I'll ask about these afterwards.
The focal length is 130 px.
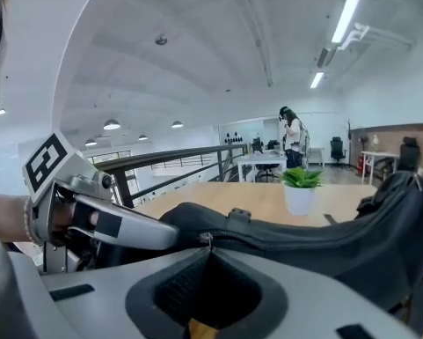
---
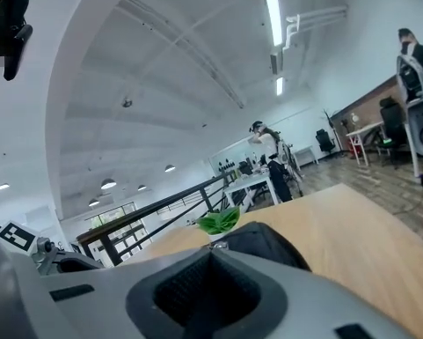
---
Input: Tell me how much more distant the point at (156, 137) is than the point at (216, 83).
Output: About 154 centimeters
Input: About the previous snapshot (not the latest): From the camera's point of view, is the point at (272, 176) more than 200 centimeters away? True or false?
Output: True
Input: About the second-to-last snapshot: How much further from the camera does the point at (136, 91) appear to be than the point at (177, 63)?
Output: About 64 centimeters
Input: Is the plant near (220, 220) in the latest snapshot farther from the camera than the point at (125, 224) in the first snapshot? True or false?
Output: True
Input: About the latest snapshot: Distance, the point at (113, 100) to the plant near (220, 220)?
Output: About 370 centimeters
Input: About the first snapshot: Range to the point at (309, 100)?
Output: About 416 centimeters
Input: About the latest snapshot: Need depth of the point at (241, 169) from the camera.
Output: About 365 centimeters
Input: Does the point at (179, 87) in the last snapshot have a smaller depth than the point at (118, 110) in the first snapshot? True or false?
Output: True
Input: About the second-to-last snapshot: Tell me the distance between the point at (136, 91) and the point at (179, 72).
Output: About 156 centimeters
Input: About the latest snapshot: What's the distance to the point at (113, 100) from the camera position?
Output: About 259 centimeters
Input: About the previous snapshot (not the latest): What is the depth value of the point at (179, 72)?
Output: About 366 centimeters
